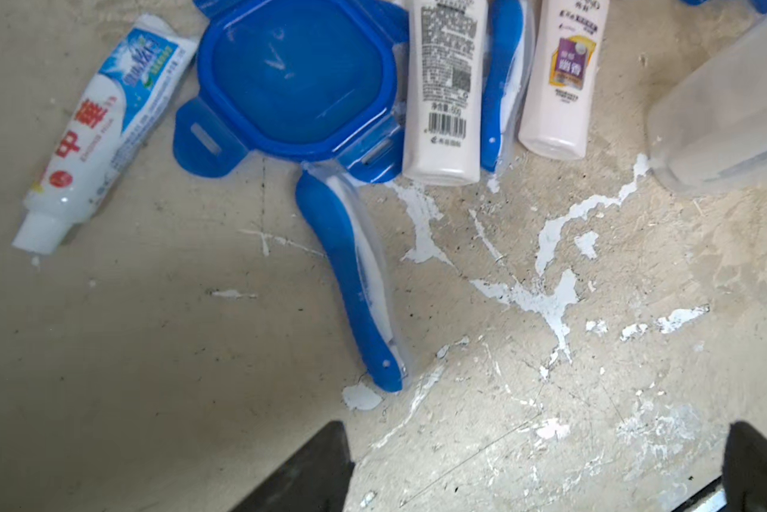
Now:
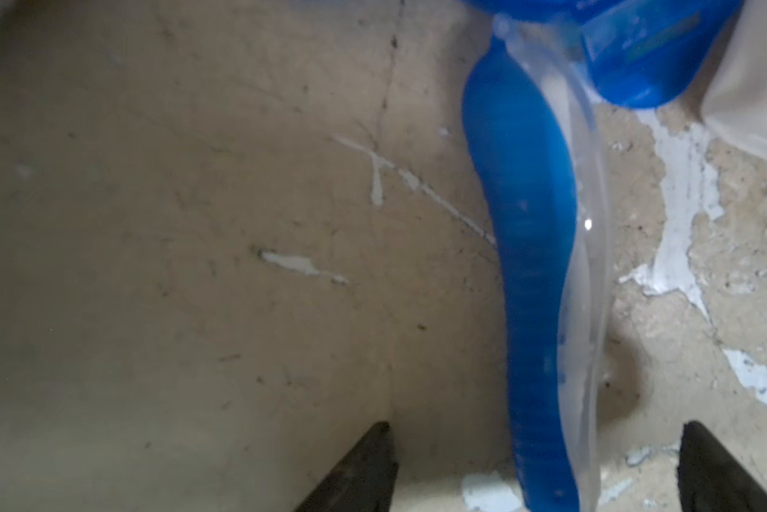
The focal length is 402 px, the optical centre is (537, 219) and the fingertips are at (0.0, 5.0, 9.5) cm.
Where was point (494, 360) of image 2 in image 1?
[344, 318]
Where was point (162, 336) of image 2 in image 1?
[162, 347]
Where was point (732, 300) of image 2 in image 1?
[464, 254]
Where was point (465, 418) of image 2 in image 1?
[335, 353]
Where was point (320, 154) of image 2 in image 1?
[235, 240]
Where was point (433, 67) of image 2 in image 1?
[283, 190]
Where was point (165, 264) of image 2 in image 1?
[163, 309]
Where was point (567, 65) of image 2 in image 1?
[338, 173]
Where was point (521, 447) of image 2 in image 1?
[360, 347]
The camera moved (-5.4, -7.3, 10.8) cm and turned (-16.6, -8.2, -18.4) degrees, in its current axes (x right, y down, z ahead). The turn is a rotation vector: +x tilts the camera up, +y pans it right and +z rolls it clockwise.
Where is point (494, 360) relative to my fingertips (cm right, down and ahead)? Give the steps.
Match in image 1: (344, 318)
Lens distortion: small
Corrected for the turn = (344, 318) rotated by (16.6, 8.2, 18.4) degrees = (410, 147)
Parallax in y = 147 - 360 = -213 px
Pixels from centre = 147 - 219 = -72 px
Depth = (focal length · move down - pixels from centre · move ahead) / parallax = (402 · (-7.3) - (-72) · 10.8) / (-213) = (-2934.6 - (-777.6)) / (-213) = -2157 / (-213) = 10.1 cm
Right of the camera ≈ -1.1 cm
Down from the camera ≈ 3.3 cm
From the fingertips = (right, down, depth) - fingertips = (-1.1, 3.3, 10.1) - (0.0, 5.0, 9.5) = (-1.1, -1.7, 0.6) cm
Would closing now pinch that exact spot? maybe
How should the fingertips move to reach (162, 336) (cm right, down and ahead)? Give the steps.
Match in image 1: (162, 347)
Lens distortion: small
Corrected for the turn = (162, 347) rotated by (16.6, 8.2, 18.4) degrees = (258, 121)
Parallax in y = 121 - 336 = -215 px
Pixels from centre = 121 - 219 = -98 px
Depth = (focal length · move down - pixels from centre · move ahead) / parallax = (402 · (-7.3) - (-98) · 10.8) / (-215) = (-2934.6 - (-1058.4)) / (-215) = -1876.2 / (-215) = 8.7 cm
Right of the camera = (x - centre x) · depth / focal length = (162 - 537) · 8.7 / 402 = -8.1 cm
Down from the camera = (y - centre y) · depth / focal length = (336 - 219) · 8.7 / 402 = 2.5 cm
From the fingertips = (right, down, depth) - fingertips = (-8.1, 2.5, 8.7) - (0.0, 5.0, 9.5) = (-8.1, -2.5, -0.8) cm
Would closing now pinch that exact spot? no
